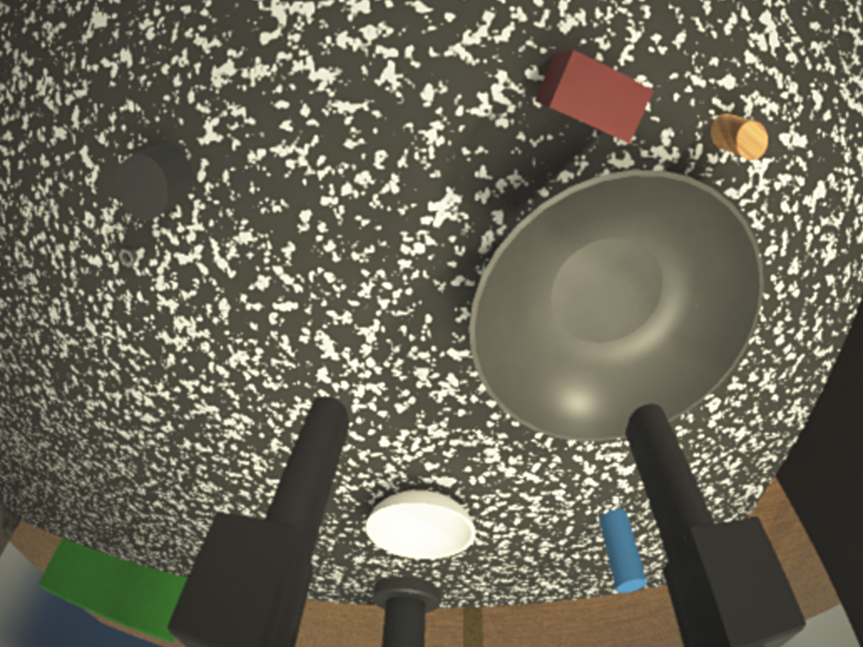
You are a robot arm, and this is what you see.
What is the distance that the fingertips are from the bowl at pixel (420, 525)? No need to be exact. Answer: 32 centimeters
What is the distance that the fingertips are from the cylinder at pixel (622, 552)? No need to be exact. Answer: 33 centimeters
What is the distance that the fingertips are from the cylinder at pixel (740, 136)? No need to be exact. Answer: 21 centimeters
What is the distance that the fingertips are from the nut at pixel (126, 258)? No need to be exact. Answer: 29 centimeters
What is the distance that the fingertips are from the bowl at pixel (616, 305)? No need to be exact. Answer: 17 centimeters
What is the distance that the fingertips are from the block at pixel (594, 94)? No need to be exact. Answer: 15 centimeters
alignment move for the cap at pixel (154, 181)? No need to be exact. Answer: left by 19 centimeters; up by 8 centimeters
